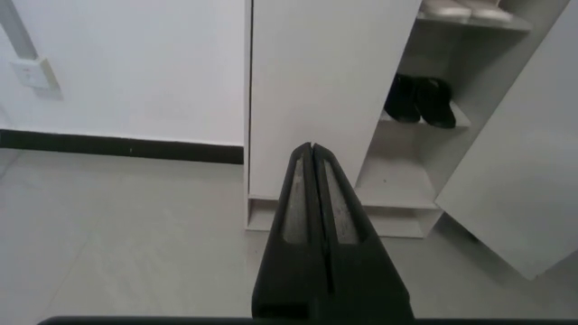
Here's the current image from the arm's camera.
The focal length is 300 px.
the surface at x=551, y=251 camera depth (millimetres) = 488
sensor-to-closed door at x=315, y=81 distance (millimetres) = 431
closer to camera (the surface at x=266, y=68 vs the surface at x=128, y=133) = surface at x=266, y=68
